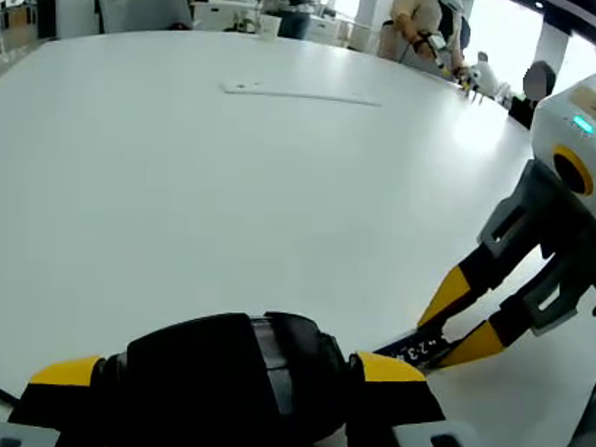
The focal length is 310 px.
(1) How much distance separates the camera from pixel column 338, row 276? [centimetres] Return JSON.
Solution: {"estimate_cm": 22.2}
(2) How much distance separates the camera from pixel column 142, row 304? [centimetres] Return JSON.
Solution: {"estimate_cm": 16.0}
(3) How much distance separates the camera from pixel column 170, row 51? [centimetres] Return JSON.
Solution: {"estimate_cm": 58.4}
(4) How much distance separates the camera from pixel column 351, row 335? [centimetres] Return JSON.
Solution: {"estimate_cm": 18.9}
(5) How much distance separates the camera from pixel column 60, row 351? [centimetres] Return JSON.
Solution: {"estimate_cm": 12.0}
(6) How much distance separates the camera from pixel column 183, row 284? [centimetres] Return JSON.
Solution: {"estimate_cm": 18.0}
